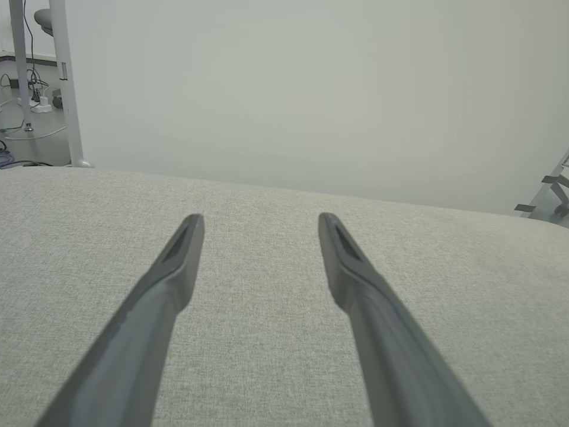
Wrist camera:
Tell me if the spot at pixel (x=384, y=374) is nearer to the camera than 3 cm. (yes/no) no
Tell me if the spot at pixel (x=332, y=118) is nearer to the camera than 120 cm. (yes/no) yes
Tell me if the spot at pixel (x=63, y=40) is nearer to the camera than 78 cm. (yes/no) yes
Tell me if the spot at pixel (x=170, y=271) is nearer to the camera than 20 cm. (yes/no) yes
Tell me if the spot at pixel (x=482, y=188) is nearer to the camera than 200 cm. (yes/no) yes
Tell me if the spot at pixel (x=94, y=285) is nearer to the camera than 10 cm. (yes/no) no
